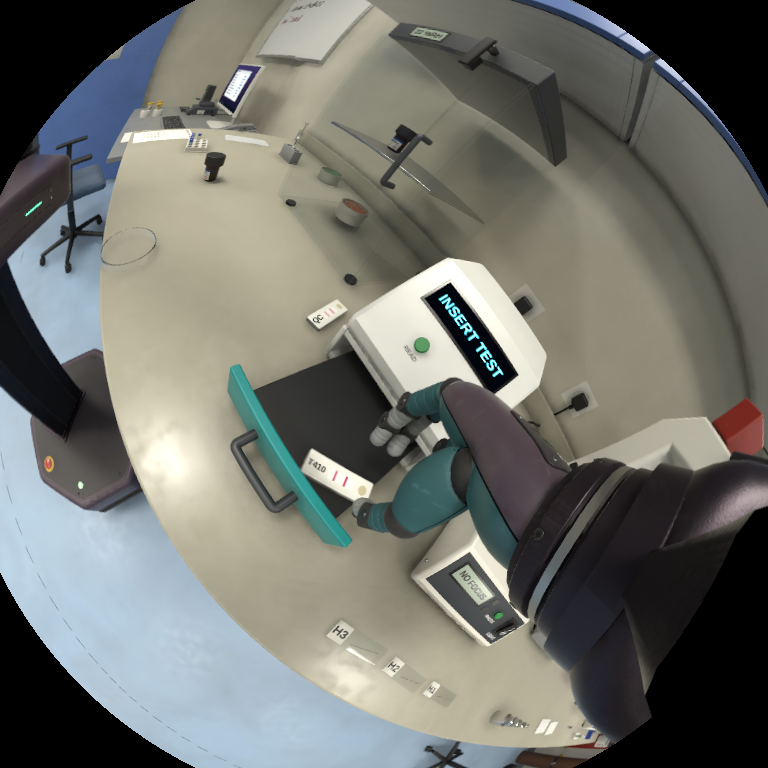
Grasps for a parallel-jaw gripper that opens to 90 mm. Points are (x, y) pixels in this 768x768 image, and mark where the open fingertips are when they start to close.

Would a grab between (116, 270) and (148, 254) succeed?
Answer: No

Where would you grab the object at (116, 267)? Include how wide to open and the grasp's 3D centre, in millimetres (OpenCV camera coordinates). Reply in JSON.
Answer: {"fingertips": [[103, 275], [160, 250]], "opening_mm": 90, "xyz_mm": [-324, -158, 191]}

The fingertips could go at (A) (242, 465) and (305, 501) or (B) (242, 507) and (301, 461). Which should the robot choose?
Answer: B

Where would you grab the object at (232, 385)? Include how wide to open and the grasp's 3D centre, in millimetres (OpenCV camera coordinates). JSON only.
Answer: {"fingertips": [[219, 456], [312, 483]], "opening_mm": 84, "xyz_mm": [-97, 73, 191]}

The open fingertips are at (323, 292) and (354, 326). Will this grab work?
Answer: Yes

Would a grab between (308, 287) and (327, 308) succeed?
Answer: No

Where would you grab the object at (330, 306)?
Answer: [[316, 305], [338, 327]]

